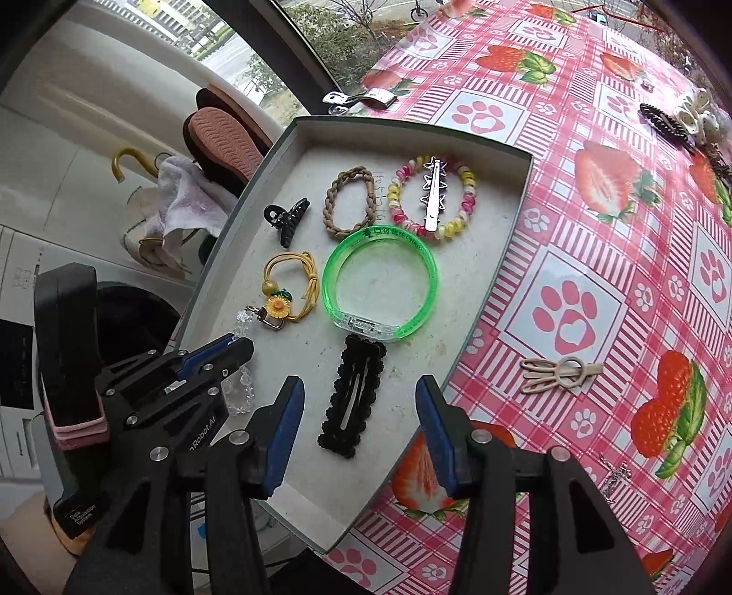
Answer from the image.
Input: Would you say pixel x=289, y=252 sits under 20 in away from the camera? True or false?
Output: true
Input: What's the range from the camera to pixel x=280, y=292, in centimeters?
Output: 21.0
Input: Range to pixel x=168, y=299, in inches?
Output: 26.5
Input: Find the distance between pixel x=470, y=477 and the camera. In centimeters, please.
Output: 6.4
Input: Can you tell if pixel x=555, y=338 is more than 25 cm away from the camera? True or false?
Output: false
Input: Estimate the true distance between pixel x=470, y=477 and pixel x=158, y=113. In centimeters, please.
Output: 78.0
